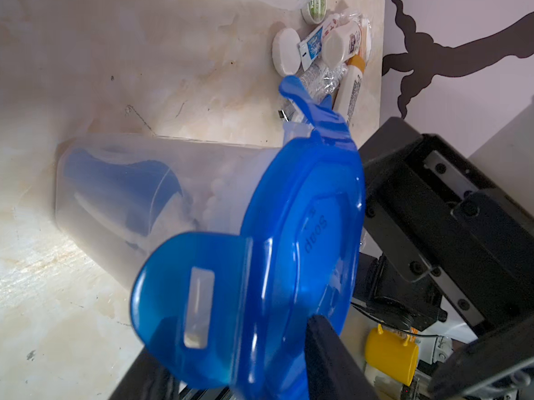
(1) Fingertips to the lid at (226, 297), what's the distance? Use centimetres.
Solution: 3.4
